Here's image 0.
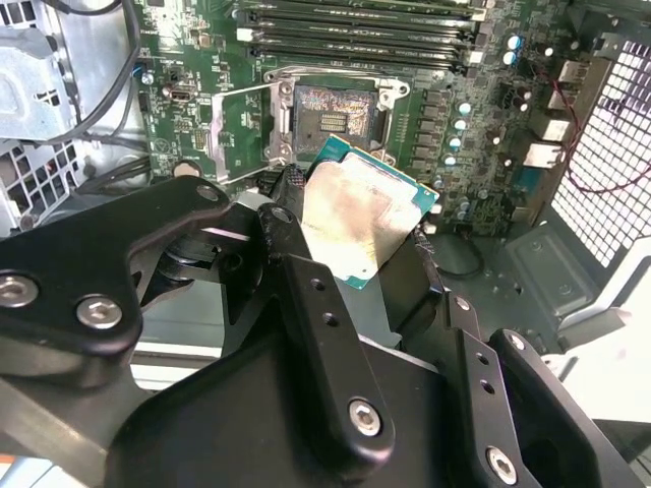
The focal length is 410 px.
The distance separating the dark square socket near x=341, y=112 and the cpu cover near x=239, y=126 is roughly 3.0 in.
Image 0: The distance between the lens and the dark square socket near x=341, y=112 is 11.5 in.
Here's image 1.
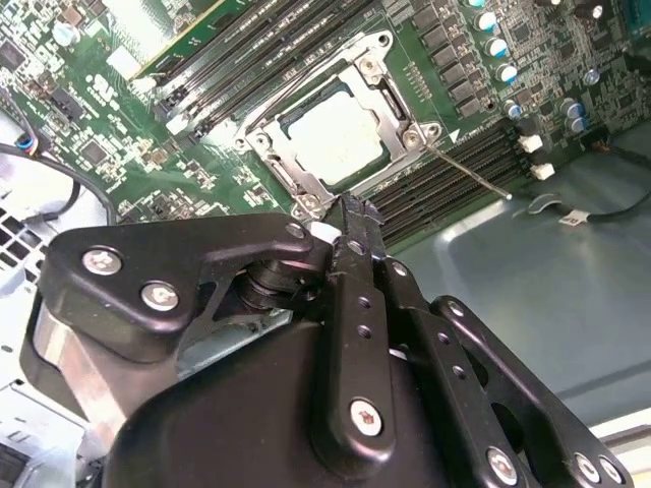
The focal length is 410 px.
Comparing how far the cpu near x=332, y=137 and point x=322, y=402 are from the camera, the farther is the cpu near x=332, y=137.
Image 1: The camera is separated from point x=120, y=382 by 2.5 in.
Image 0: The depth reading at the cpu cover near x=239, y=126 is 12.0 in.
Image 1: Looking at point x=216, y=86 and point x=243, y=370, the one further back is point x=216, y=86.
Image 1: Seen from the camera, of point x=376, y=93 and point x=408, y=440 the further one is point x=376, y=93.
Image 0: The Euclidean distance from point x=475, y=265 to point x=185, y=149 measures 9.7 in.
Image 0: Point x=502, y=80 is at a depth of 11.0 in.
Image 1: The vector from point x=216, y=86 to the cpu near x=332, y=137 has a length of 2.6 in.
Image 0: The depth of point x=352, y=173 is 5.3 in.
